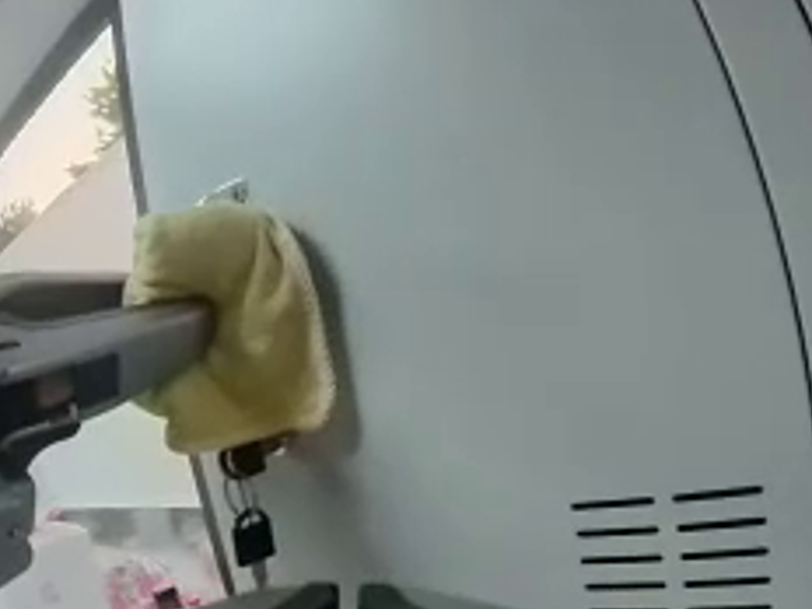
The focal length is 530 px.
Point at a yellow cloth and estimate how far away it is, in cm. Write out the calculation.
Pixel: (260, 383)
Endpoints: (196, 208), (248, 437)
Size in the image = sqrt((248 - 196)^2 + (437 - 208)^2) = 235 px
Actual size: about 10.7 cm
Depth = focal length * actual size / size in the image = 530 * 10.7 / 235 = 24.1 cm
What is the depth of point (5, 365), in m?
0.155
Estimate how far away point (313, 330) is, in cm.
23.5
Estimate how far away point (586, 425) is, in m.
0.177
